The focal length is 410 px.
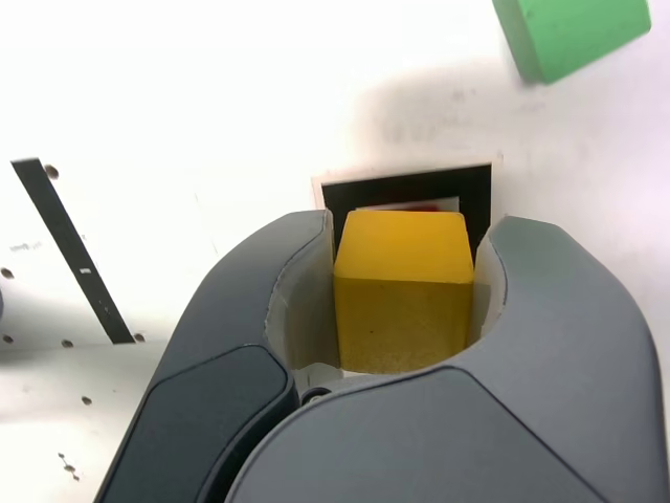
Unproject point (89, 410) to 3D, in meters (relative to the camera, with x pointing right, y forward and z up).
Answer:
(-0.220, 0.367, -0.143)

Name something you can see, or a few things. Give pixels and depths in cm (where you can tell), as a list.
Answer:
- green cube [572, 35]: 16.2 cm
- yellow cube [399, 300]

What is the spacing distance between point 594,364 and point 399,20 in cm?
19.0

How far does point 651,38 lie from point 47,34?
0.30 m

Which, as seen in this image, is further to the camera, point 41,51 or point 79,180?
point 79,180

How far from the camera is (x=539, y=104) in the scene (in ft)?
0.69

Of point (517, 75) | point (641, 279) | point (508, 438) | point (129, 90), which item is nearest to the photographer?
point (508, 438)

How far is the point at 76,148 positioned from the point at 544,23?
255mm

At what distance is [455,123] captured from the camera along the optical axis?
21.9 centimetres

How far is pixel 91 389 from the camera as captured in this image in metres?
0.35

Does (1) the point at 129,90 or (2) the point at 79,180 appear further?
(2) the point at 79,180

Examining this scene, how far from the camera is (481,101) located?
21.3cm

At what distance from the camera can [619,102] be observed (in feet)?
0.68

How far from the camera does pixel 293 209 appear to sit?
252mm

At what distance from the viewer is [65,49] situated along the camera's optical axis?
21.8cm

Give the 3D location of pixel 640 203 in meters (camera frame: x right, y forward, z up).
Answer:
(0.177, 0.232, 0.028)

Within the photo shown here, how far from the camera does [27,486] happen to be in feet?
1.45

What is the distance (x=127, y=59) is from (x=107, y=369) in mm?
247
